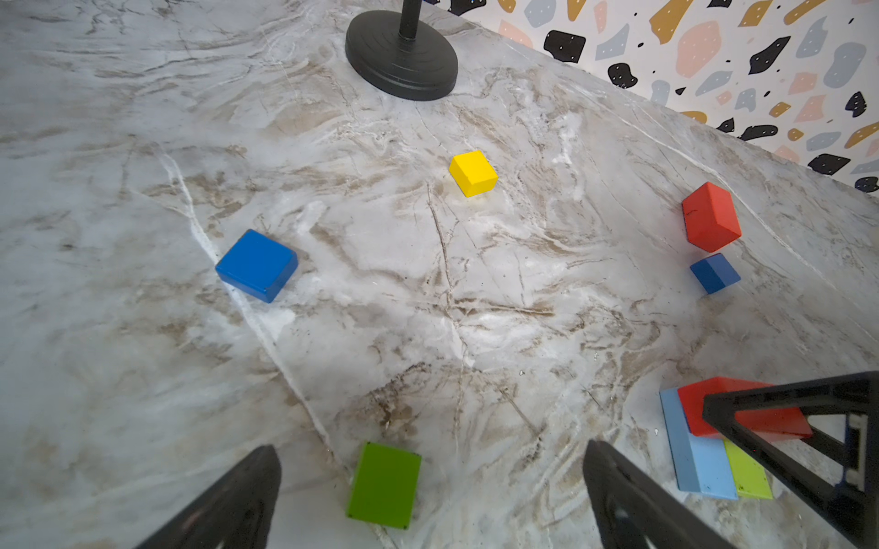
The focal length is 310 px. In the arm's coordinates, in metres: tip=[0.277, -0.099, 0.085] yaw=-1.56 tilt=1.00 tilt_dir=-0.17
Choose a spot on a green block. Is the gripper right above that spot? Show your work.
Green block: pixel (386, 479)
Going straight down, the gripper lands at: (394, 470)
Offset right in the picture ≈ -0.004 m
Offset up in the picture ≈ -0.003 m
Picture right, in the arm's axes = (cos(yaw), sin(yaw)) = (cos(-1.56), sin(-1.56)) = (0.011, -1.000)
Picture up, in the arm's axes = (-sin(yaw), cos(yaw)) = (1.000, 0.011)
Move = offset right × picture right + offset up × picture up = -0.004 × (0.011, -1.000) + (-0.003) × (1.000, 0.011) = (-0.003, 0.004) m
Goal = tip + move = (0.277, -0.099) + (-0.003, 0.004) = (0.274, -0.095) m
Length of the move = √((-0.003)² + 0.004²) = 0.005 m
Lined up (within 0.02 m)? 0.005 < 0.02, so yes
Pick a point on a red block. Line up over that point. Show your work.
Red block: pixel (709, 210)
Going straight down, the gripper lands at: (394, 470)
Offset right in the picture ≈ 0.304 m
Offset up in the picture ≈ 0.212 m
Picture right, in the arm's axes = (cos(yaw), sin(yaw)) = (cos(-1.56), sin(-1.56)) = (0.011, -1.000)
Picture up, in the arm's axes = (-sin(yaw), cos(yaw)) = (1.000, 0.011)
Move = offset right × picture right + offset up × picture up = 0.304 × (0.011, -1.000) + 0.212 × (1.000, 0.011) = (0.215, -0.302) m
Goal = tip + move = (0.277, -0.099) + (0.215, -0.302) = (0.492, -0.401) m
Length of the move = √(0.215² + (-0.302)²) = 0.371 m
Lined up to begin with (within 0.02 m)? 0.371 ≥ 0.02, so no
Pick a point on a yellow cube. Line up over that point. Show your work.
Yellow cube: pixel (471, 170)
Going straight down, the gripper lands at: (394, 470)
Offset right in the picture ≈ 0.053 m
Offset up in the picture ≈ 0.203 m
Picture right, in the arm's axes = (cos(yaw), sin(yaw)) = (cos(-1.56), sin(-1.56)) = (0.011, -1.000)
Picture up, in the arm's axes = (-sin(yaw), cos(yaw)) = (1.000, 0.011)
Move = offset right × picture right + offset up × picture up = 0.053 × (0.011, -1.000) + 0.203 × (1.000, 0.011) = (0.204, -0.051) m
Goal = tip + move = (0.277, -0.099) + (0.204, -0.051) = (0.481, -0.150) m
Length of the move = √(0.204² + (-0.051)²) = 0.210 m
Lined up to begin with (within 0.02 m)? 0.210 ≥ 0.02, so no
